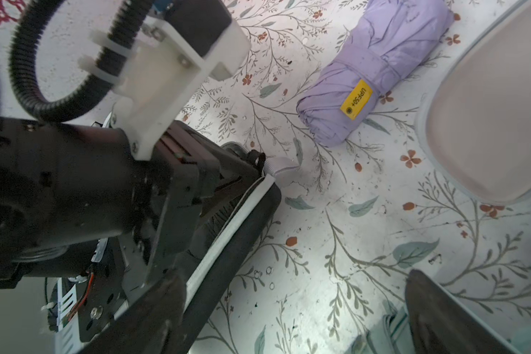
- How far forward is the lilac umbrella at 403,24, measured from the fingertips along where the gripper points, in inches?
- Roughly 6.3 in.
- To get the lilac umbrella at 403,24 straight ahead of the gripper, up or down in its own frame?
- Up.
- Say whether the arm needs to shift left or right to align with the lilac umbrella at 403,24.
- Right.
